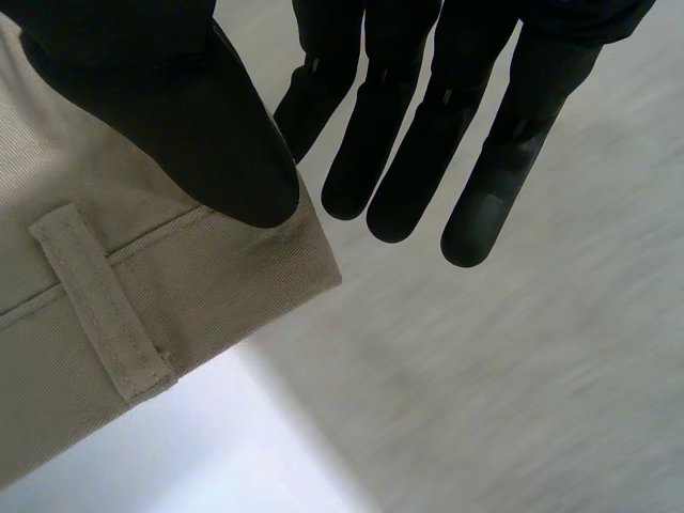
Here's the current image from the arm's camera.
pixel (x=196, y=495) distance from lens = 43.7 cm.
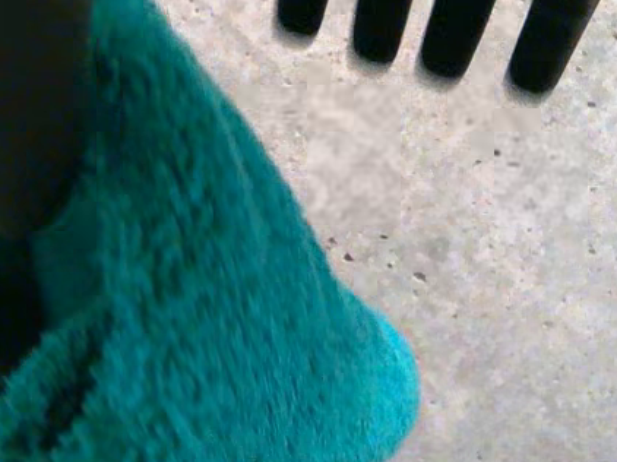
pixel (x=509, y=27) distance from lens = 55.9 cm.
